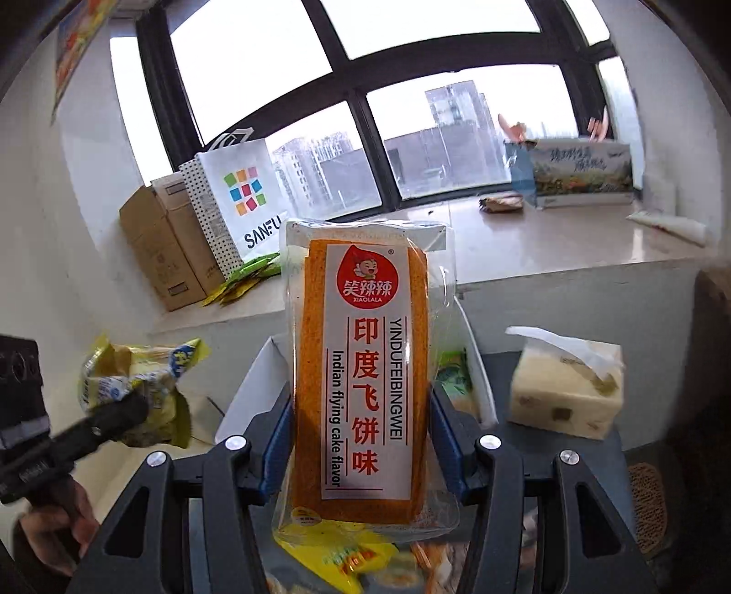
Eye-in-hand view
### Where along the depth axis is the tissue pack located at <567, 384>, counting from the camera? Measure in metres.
0.22 metres.

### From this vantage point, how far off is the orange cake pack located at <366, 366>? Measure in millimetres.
108 millimetres.

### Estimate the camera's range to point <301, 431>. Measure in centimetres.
10 centimetres.

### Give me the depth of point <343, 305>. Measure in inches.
4 inches.

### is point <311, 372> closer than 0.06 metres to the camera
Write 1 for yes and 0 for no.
0

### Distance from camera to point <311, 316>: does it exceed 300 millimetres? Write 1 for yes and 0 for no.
0

